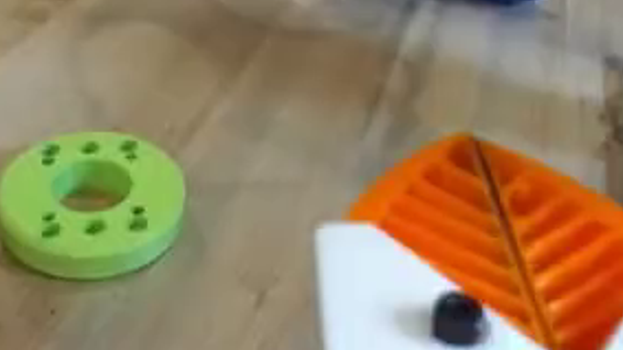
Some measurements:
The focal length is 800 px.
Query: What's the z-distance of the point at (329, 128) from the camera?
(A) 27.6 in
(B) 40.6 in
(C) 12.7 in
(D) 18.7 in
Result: (D)
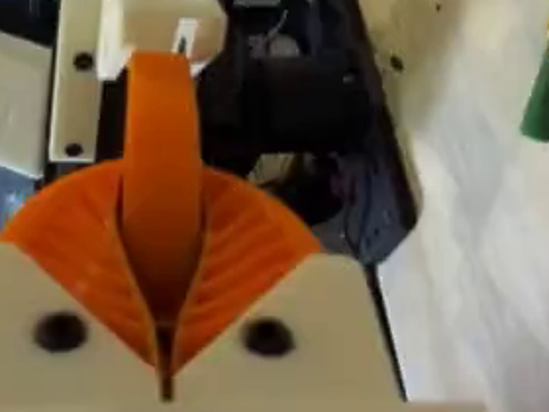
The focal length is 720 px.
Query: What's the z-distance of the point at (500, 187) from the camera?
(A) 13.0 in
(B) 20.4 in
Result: (A)
